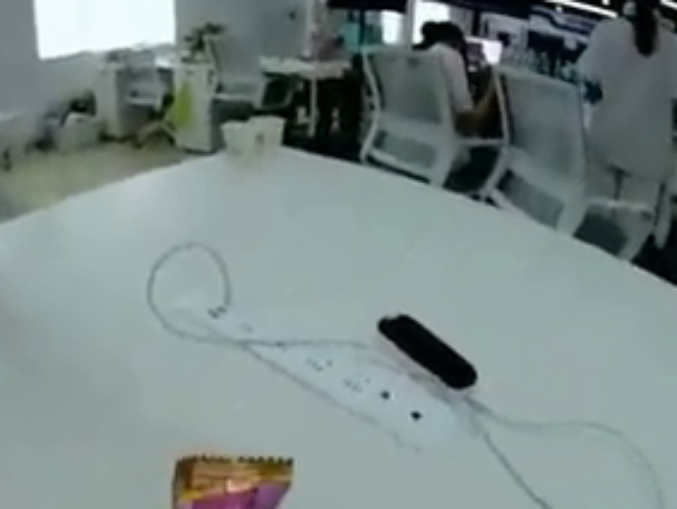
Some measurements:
1. I'm trying to figure out if pixel [361, 279] or pixel [243, 452] is closer to the camera. Which?
A: pixel [243, 452]
B: pixel [361, 279]
A
2. Report the point-to-point distance between pixel [361, 279] and pixel [541, 188].
A: 222 centimetres
B: 127 centimetres
B
3. Guess how far pixel [241, 166] is from the lens.
A: 46 centimetres
B: 100 centimetres
C: 219 centimetres
D: 476 centimetres
B
4. What's the distance between pixel [241, 166] and pixel [637, 308]?
A: 690 centimetres
B: 158 centimetres
C: 330 centimetres
D: 76 centimetres
D
